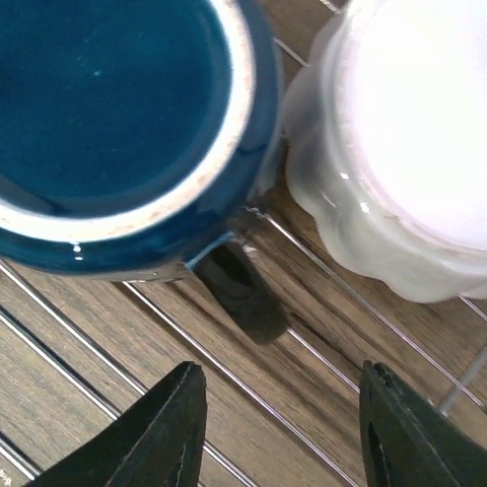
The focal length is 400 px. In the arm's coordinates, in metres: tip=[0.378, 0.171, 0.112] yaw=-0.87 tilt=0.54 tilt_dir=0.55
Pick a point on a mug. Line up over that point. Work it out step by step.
Mug: pixel (118, 147)
Where the gripper would land: (265, 333)
Gap right in the picture ≈ -0.036 m
Gap up in the picture ≈ 0.053 m
Picture right, in the arm's axes = (cos(yaw), sin(yaw)) = (cos(-0.87), sin(-0.87)) = (0.645, -0.764)
Picture up, in the arm's axes = (-sin(yaw), cos(yaw)) = (0.764, 0.645)
Move = gap right * picture right + gap up * picture up = -0.036 * (0.645, -0.764) + 0.053 * (0.764, 0.645) = (0.017, 0.062) m
Goal = tip + move = (0.378, 0.171) + (0.017, 0.062) = (0.395, 0.233) m
Distance to move = sqrt(0.017^2 + 0.062^2) = 0.064 m
Lined up already (within 0.02 m)? 0.064 >= 0.02, so no
